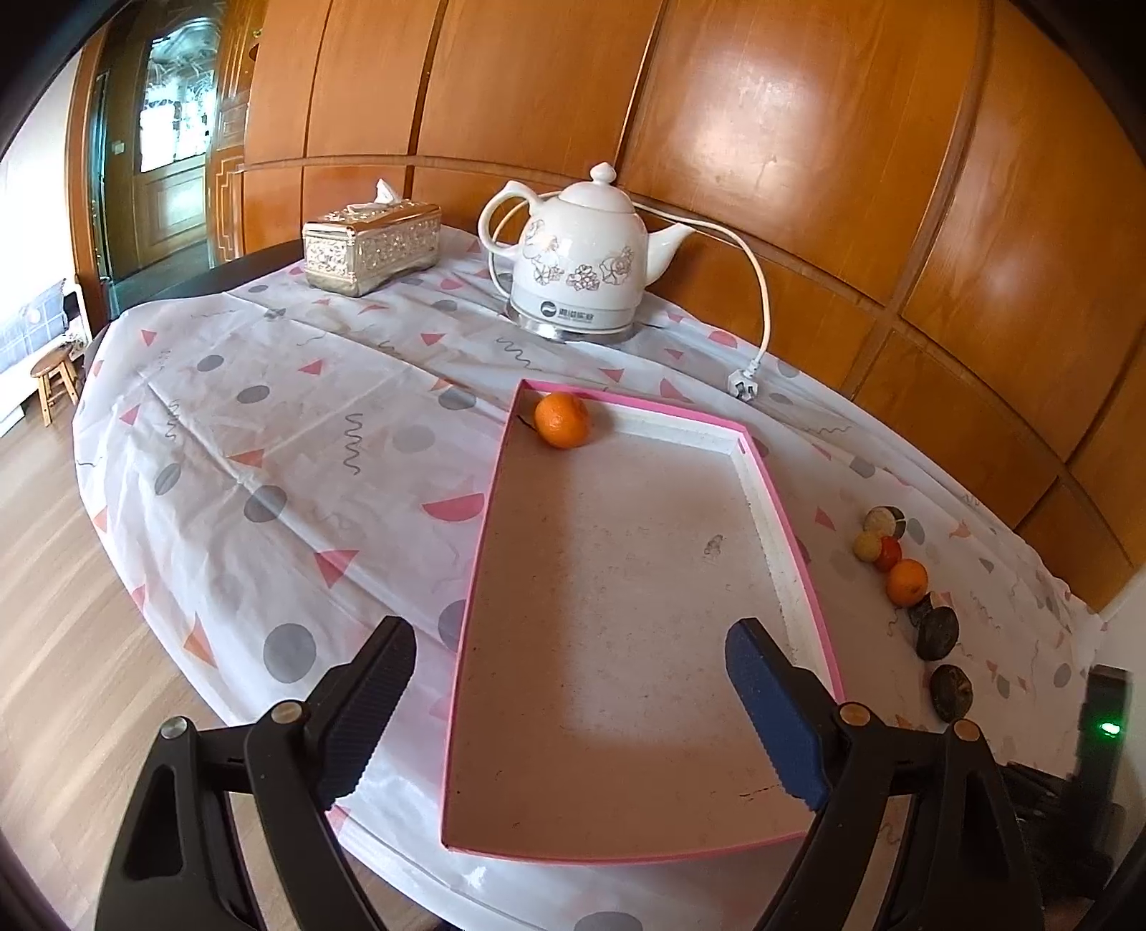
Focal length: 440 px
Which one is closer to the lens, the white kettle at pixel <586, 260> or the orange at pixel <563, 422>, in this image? orange
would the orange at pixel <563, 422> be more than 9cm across no
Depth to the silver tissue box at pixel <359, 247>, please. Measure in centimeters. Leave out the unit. 42
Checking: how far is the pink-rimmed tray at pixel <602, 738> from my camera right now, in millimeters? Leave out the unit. 176
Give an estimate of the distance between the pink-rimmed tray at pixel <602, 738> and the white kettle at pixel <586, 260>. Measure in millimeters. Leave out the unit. 402
